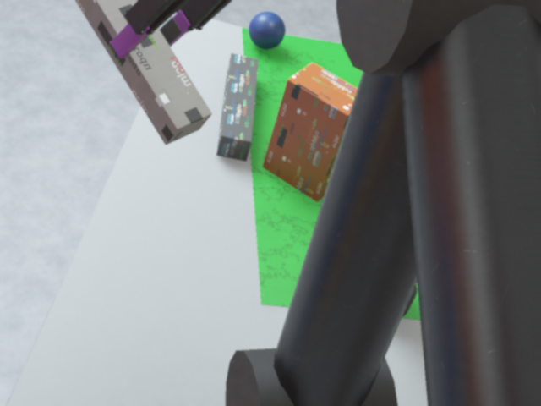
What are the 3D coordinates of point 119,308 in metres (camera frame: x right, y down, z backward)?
(-0.169, 0.118, -1.013)

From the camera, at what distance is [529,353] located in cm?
42.5

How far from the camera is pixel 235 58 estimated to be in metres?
1.350

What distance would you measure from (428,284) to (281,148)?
0.752 m

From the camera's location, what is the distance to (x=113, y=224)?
1103 millimetres

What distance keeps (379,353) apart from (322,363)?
4.3 centimetres

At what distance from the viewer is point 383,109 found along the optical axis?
0.543 metres

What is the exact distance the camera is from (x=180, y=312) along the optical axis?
1028 mm

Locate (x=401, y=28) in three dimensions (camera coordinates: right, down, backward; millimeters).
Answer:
(68, -91, -471)

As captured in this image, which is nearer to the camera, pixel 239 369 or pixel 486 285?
pixel 486 285

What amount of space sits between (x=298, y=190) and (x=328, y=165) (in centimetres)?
7.1

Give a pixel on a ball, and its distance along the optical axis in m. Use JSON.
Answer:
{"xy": [266, 30], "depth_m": 1.408}

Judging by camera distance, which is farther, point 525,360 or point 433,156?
point 433,156

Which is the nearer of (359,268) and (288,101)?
(359,268)

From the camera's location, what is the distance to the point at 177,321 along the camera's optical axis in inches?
40.05

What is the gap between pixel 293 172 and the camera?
1211 mm

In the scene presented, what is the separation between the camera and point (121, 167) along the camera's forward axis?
1.179 meters

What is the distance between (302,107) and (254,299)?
0.255 metres
